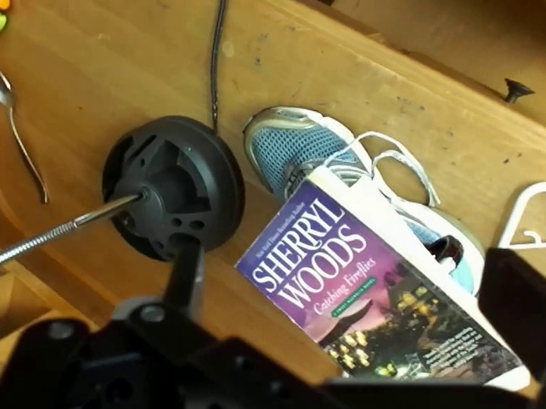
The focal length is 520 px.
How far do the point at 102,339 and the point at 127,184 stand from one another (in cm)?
45.3

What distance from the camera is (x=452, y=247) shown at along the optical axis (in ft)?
1.283

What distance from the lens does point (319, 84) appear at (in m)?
0.517

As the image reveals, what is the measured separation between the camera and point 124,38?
59.8cm

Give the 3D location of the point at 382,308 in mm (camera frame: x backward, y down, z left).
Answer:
(-343, 69, -71)

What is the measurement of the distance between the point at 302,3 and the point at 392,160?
17.7cm

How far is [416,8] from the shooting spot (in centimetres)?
79.3

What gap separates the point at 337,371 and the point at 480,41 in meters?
0.513

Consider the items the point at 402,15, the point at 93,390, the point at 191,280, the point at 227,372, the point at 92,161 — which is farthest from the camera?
the point at 402,15

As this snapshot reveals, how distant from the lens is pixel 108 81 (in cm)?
62.8

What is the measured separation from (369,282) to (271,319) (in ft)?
0.999

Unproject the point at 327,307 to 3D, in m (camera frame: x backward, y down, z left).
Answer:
(-0.362, 0.072, -0.038)

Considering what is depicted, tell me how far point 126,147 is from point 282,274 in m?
0.288

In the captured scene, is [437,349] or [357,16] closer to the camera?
[437,349]

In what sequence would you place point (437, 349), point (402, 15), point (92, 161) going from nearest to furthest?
point (437, 349), point (92, 161), point (402, 15)

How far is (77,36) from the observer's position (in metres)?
0.627

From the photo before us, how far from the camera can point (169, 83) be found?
589 mm

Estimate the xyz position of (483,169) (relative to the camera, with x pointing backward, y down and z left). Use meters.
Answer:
(-0.477, -0.032, -0.188)

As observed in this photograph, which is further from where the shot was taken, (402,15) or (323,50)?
(402,15)

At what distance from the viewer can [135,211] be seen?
548mm

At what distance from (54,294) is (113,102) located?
0.801ft

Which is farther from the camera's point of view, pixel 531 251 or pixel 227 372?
pixel 531 251

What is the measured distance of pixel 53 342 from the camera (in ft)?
0.328
